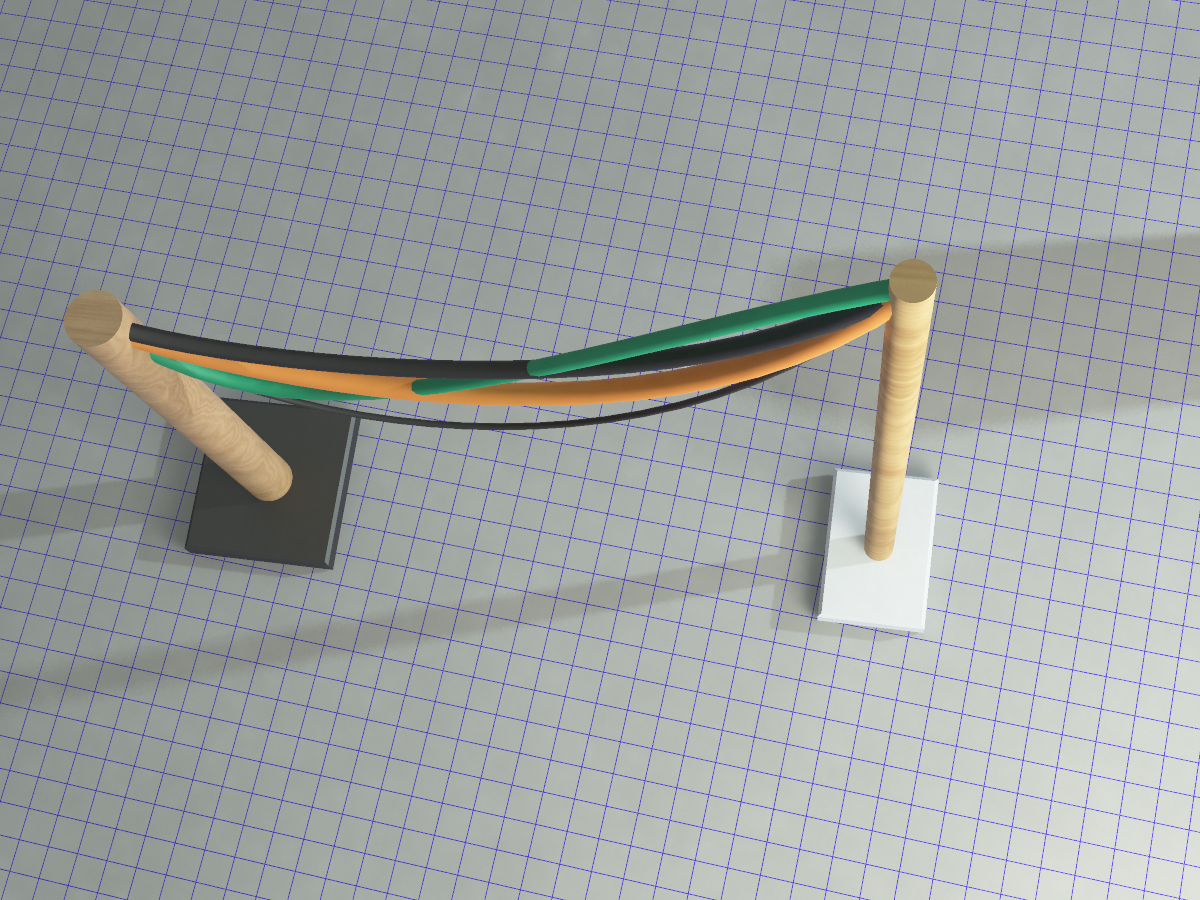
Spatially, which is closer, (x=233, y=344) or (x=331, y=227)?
(x=233, y=344)

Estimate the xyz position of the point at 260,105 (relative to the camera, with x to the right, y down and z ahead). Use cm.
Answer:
(-21.9, -22.2, 117.0)

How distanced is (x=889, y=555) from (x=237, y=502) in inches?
15.12

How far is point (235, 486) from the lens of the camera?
1.083m

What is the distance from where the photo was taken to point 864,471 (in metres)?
1.043

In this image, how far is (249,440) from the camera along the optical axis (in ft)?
3.280

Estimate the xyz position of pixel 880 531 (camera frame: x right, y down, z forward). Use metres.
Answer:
(0.148, 0.043, 0.959)

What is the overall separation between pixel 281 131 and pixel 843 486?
0.429 meters

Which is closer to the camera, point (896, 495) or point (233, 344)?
point (233, 344)

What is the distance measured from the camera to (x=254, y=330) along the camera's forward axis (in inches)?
44.36

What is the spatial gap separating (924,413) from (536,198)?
27.5 cm

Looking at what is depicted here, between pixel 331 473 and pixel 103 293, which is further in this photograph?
pixel 331 473

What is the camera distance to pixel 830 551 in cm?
103.0

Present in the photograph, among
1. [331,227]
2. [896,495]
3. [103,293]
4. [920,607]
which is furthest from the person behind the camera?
[331,227]

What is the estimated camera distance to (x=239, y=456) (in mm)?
997

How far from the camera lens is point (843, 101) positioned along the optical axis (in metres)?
1.123

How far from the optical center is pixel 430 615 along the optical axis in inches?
41.83

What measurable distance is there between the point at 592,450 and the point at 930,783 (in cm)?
27.3

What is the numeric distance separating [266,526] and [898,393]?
0.471m

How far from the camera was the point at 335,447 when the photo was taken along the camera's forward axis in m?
1.083

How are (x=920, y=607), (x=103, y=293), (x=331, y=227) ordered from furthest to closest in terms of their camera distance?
(x=331, y=227) → (x=920, y=607) → (x=103, y=293)

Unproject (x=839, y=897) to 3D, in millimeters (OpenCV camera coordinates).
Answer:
(131, 244, 991)

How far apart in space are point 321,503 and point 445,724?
0.493 feet
